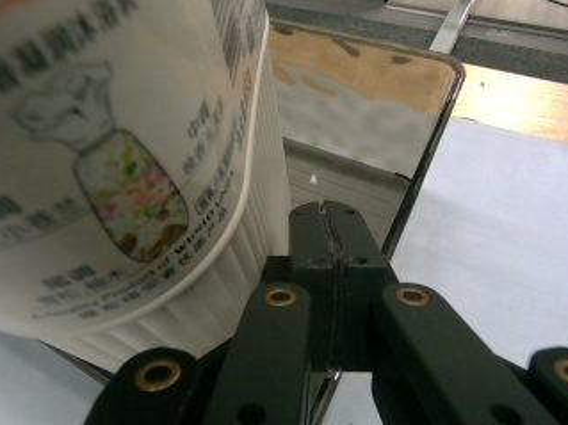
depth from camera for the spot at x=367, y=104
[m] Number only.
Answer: 0.187
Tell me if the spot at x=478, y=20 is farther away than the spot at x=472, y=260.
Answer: Yes
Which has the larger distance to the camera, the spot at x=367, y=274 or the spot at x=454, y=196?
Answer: spot at x=454, y=196
